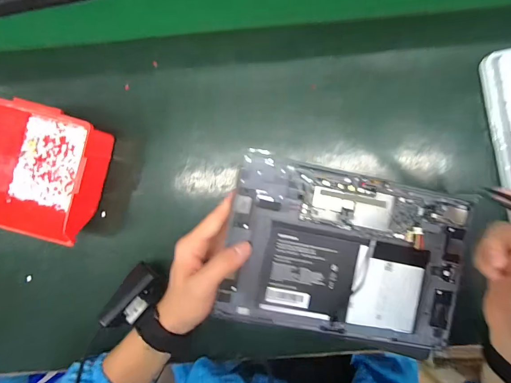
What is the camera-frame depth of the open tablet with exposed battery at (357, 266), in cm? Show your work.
Opposite edges: (227, 230), (460, 280)
Physical size across the line of sight ≈ 24.9 cm
Size in the image = √((460 - 227)² + (280 - 230)²) = 238 px
Focal length ≈ 310 px
Depth = focal length × physical size / size in the image = 310 × 24.9 / 238 = 32.4 cm
